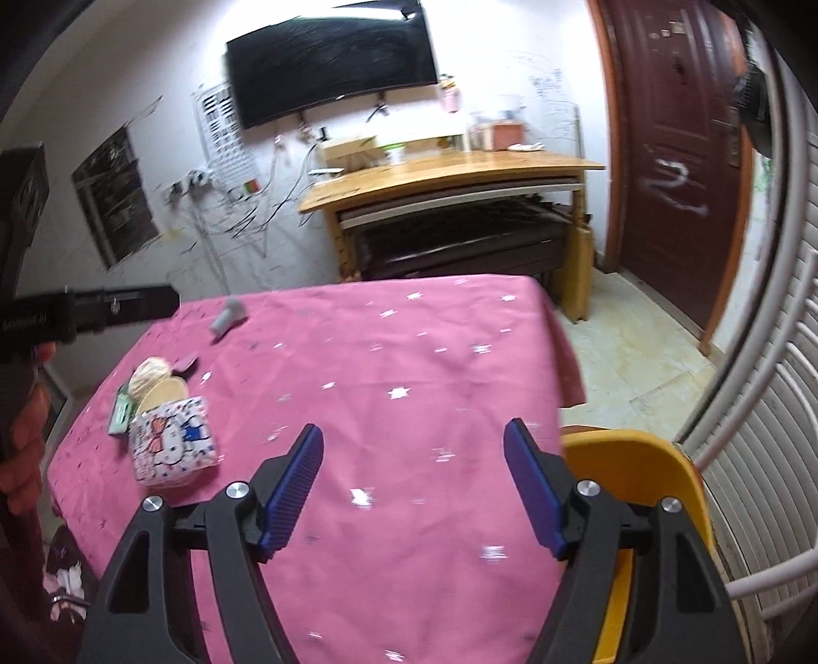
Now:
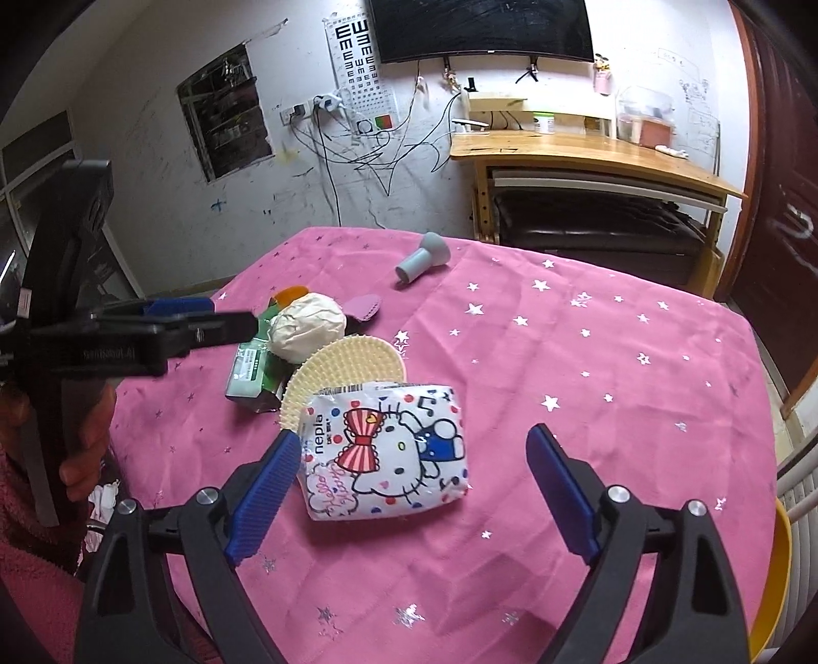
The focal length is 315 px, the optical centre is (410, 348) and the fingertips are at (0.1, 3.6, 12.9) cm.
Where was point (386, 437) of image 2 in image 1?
[167, 431]
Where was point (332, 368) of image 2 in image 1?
[151, 401]
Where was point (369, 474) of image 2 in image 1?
[159, 453]
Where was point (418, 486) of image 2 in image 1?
[183, 457]
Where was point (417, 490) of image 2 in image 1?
[183, 459]
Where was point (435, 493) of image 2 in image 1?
[192, 460]
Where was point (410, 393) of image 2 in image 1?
[179, 404]
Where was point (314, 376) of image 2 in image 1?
[145, 409]
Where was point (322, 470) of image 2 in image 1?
[140, 455]
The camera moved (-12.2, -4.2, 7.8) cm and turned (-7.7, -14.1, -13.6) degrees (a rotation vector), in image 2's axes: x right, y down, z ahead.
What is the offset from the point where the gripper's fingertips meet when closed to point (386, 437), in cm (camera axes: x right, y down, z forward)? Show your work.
In image 1: (167, 431)
Lens distortion: too large to triangulate
Estimated depth ≈ 13.1 cm
Right of the camera = (x - centre x) * depth / focal length = (386 - 410) * 13.1 / 315 = -1.0 cm
Down from the camera = (y - centre y) * depth / focal length = (437 - 348) * 13.1 / 315 = 3.7 cm
From the fingertips = (right, down, depth) - fingertips = (-1.0, 3.7, 13.1) - (0.1, 3.6, 12.9) = (-1.1, 0.1, 0.2) cm
If I closed now, would that point be between the fingertips? yes
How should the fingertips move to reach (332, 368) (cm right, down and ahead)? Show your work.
In image 1: (151, 401)
Lens distortion: too large to triangulate
Estimated depth ≈ 16.9 cm
Right of the camera = (x - centre x) * depth / focal length = (332 - 410) * 16.9 / 315 = -4.2 cm
Down from the camera = (y - centre y) * depth / focal length = (368 - 348) * 16.9 / 315 = 1.1 cm
From the fingertips = (right, down, depth) - fingertips = (-4.2, 1.1, 16.9) - (0.1, 3.6, 12.9) = (-4.3, -2.5, 4.0) cm
If I closed now, would that point be between the fingertips? no
